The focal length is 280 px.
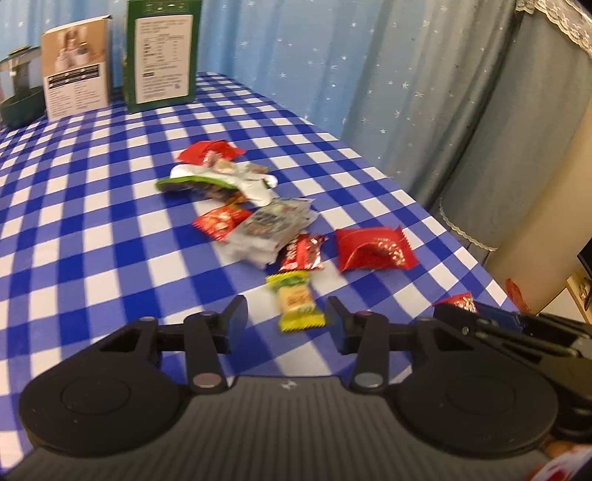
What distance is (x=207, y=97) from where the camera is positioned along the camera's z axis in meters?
0.463

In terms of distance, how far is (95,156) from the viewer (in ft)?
0.907

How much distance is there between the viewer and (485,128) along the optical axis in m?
0.812

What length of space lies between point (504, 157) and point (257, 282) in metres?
1.030

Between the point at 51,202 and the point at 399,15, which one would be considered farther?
the point at 399,15

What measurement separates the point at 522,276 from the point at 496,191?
0.529 m

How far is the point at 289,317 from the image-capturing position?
0.176m

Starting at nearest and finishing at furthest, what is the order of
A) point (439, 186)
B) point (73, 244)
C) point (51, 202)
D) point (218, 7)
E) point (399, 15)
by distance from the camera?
point (73, 244)
point (51, 202)
point (218, 7)
point (399, 15)
point (439, 186)

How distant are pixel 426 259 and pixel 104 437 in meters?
0.279

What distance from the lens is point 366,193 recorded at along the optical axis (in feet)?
1.031

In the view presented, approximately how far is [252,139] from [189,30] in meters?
0.229

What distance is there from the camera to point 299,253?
0.213 m

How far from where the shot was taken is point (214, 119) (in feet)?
1.260

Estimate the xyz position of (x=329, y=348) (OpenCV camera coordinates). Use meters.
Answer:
(0.027, 0.076, 0.171)

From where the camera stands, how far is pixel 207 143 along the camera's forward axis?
28.6 cm

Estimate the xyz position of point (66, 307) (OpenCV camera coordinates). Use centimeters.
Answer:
(-16.1, 5.4, 14.7)

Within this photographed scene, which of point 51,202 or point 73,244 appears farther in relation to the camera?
point 51,202

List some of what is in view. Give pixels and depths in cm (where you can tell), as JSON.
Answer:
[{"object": "larger red packet", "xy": [374, 250], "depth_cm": 21.2}, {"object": "blue-checked tablecloth", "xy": [93, 222], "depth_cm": 20.8}, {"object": "green box", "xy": [163, 56], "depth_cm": 34.3}, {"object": "small red candy", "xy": [461, 300], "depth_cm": 16.4}, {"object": "yellow-green wrapped candy", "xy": [298, 302], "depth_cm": 18.3}, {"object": "dark pot", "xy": [20, 89]}]
